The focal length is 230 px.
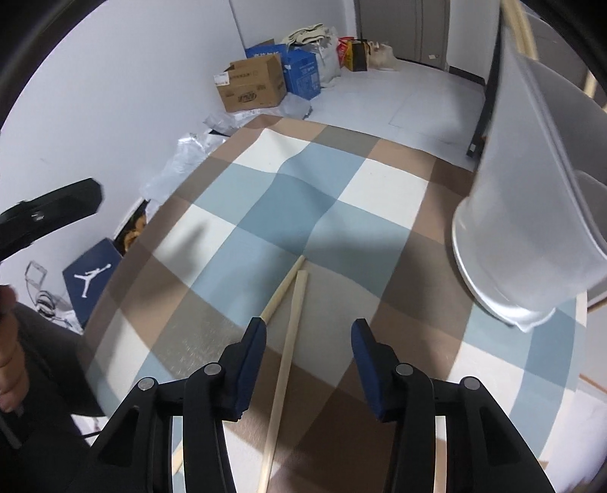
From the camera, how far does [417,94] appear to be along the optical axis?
40.04 inches

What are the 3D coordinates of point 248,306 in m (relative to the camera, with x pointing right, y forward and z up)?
(-0.041, 0.151, -0.029)

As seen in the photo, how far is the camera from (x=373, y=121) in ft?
2.95

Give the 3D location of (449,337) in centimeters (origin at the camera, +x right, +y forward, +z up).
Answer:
(8.9, 12.3, -4.7)

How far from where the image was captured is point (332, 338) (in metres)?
0.14

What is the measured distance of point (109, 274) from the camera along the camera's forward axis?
0.54 meters

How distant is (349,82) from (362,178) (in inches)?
56.80

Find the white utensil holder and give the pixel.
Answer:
(531, 212)

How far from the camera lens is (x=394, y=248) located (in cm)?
15.7

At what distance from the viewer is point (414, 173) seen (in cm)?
18.8

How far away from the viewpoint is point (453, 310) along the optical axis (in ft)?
0.43

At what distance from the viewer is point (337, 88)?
1103 mm

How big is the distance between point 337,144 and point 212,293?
184 mm

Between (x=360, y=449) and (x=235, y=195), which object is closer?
(x=360, y=449)

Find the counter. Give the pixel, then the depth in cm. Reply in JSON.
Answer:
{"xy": [398, 182], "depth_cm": 18.5}

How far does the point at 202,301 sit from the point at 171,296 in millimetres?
32

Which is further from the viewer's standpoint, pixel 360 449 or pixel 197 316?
pixel 197 316

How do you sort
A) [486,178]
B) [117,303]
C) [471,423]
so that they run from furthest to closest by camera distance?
1. [117,303]
2. [486,178]
3. [471,423]

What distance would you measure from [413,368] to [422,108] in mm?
1347
